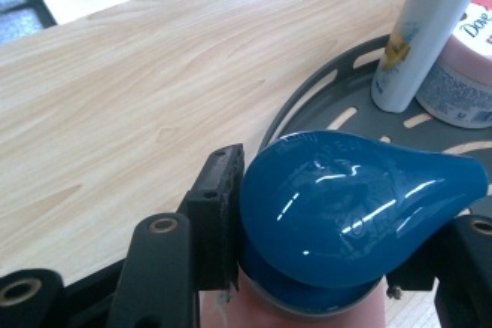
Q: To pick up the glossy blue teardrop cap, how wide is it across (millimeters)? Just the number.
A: 46
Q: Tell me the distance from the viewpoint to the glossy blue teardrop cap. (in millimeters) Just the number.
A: 73
